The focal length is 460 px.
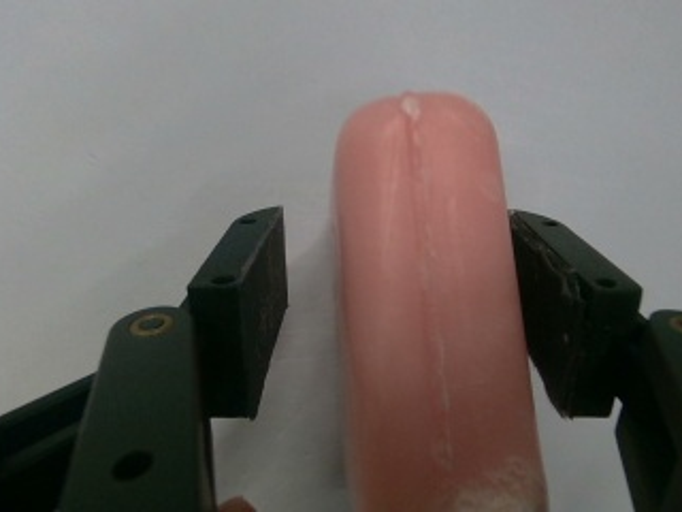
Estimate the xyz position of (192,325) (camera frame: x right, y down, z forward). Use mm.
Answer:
(-23, 11, 75)

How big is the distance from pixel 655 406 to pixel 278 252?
0.072 m

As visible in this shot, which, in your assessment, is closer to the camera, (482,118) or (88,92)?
(482,118)

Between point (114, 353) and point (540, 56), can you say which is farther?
point (540, 56)

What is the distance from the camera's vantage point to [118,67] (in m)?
0.137

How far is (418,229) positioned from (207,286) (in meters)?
0.034

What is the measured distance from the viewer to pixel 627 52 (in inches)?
5.66

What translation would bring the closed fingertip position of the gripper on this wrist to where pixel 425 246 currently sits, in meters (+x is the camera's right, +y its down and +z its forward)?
(0.003, 0.003, -0.036)

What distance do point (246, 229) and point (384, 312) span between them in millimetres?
37

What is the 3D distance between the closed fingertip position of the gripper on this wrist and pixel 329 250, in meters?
0.023

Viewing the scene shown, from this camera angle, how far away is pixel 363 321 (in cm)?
7.2

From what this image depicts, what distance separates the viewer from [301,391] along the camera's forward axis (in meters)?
0.117

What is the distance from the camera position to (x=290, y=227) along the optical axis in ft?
0.418

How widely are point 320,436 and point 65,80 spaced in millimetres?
122

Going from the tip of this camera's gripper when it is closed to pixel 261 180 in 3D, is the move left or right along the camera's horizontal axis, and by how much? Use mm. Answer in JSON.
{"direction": "left", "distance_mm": 32}

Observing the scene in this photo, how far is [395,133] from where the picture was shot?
77mm

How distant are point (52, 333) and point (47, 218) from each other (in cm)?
3.1

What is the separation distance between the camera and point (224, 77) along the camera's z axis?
138mm

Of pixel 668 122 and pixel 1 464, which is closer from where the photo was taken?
pixel 1 464

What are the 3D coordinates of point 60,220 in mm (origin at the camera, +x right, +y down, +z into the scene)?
(-74, -9, 126)

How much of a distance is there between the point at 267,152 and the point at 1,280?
7.6 centimetres

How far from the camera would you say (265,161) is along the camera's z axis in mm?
132

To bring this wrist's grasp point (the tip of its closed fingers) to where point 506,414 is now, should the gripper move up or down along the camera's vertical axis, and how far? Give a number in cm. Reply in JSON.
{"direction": "down", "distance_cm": 2.8}

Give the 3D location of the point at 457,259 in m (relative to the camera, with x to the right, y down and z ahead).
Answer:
(0.018, 0.000, 0.071)

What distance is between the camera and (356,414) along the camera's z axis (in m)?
0.071

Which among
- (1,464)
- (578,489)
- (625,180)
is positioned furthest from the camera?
(625,180)

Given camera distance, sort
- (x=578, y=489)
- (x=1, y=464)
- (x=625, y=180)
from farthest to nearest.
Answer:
(x=625, y=180), (x=578, y=489), (x=1, y=464)
